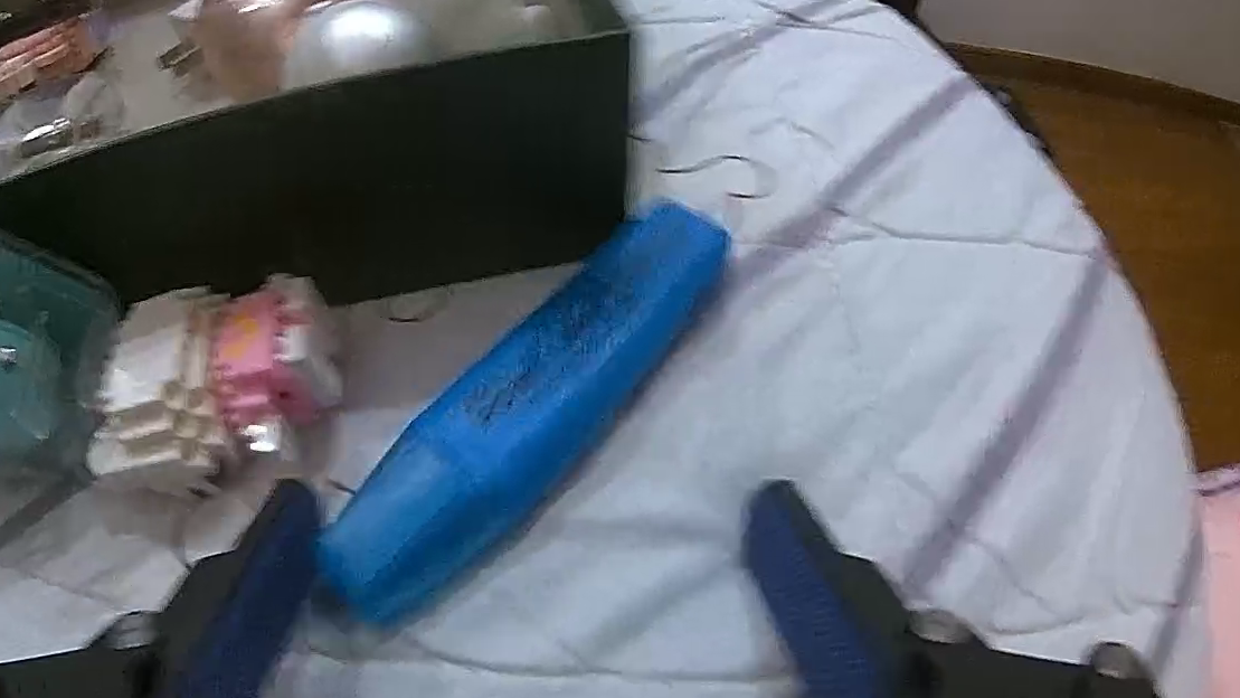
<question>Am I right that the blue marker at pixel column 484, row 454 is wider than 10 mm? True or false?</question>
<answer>true</answer>
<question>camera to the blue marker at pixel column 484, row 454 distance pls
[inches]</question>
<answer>4.3 in</answer>
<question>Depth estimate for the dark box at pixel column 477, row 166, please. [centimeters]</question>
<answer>12.8 cm</answer>
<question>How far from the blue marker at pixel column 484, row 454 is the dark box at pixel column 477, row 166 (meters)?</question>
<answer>0.054 m</answer>
